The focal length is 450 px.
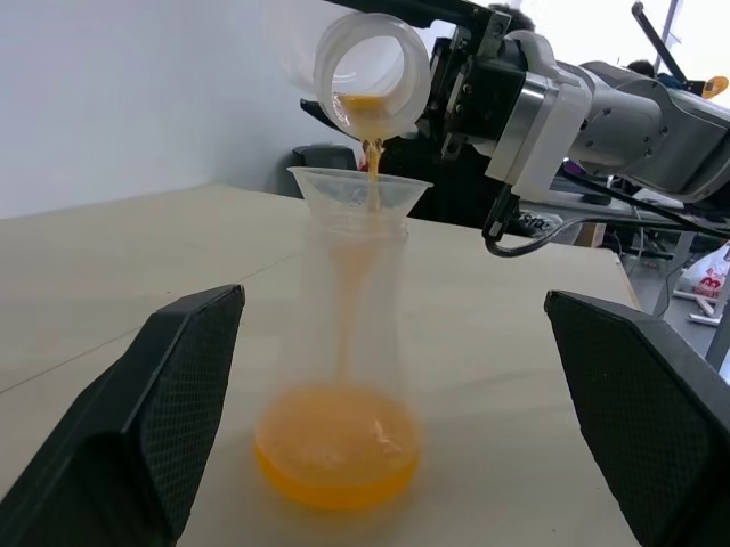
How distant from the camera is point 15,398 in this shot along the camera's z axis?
263mm

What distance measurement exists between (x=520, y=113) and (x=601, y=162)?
3.71 inches

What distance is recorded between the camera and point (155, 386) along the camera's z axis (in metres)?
0.060

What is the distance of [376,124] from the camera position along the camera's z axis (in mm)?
192

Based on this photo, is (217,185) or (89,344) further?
(217,185)

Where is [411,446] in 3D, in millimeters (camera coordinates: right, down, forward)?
(25, 94, 245)

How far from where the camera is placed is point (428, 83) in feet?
0.591

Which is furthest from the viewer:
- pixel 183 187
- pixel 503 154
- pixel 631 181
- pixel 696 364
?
pixel 183 187

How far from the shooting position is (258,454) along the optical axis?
9.00 inches

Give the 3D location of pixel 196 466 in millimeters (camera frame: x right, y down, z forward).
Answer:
(-27, 31, 73)

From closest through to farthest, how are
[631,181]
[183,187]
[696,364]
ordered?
[696,364] → [631,181] → [183,187]

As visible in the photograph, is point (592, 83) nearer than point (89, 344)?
Yes

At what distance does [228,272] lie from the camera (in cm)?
47.2

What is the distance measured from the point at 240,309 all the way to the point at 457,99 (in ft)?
0.482

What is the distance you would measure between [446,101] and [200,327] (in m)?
0.174

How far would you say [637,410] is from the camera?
6.9 cm

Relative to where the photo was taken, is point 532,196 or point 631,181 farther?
point 631,181

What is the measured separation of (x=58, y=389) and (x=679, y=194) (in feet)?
1.304

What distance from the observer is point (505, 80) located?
189mm

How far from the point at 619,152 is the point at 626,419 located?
0.223 metres

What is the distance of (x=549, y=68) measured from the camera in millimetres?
197

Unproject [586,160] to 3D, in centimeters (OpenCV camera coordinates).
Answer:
(12.5, -6.5, 25.1)
